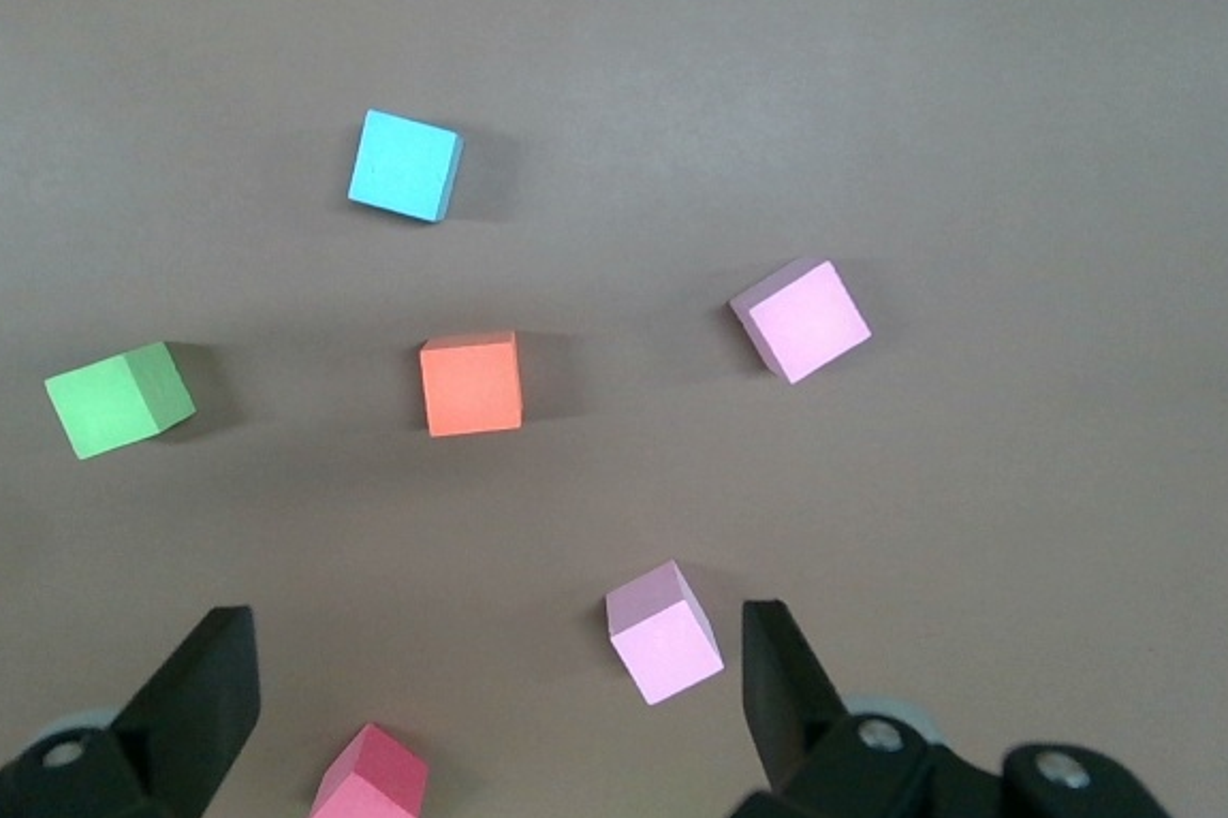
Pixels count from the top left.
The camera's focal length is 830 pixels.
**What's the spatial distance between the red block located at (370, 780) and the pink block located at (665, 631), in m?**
0.241 m

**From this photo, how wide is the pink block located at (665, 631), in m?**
0.069 m

